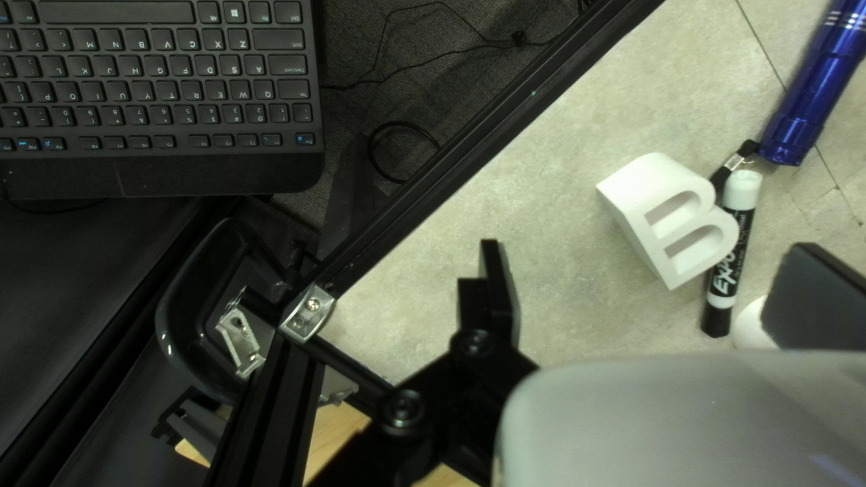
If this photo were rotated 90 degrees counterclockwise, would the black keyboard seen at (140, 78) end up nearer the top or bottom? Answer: bottom
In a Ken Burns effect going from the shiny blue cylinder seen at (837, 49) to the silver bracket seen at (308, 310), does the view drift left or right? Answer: left
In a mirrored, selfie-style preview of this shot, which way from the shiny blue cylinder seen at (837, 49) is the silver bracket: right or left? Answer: right
